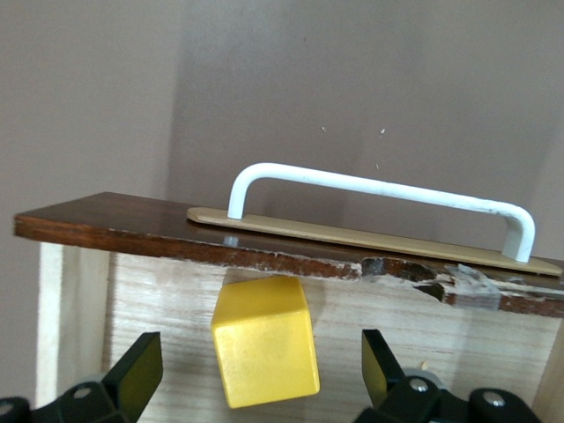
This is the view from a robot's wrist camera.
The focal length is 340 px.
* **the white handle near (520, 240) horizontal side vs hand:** right
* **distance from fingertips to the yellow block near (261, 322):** 0.7 centimetres
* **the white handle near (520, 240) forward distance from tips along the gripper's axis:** 2.3 centimetres
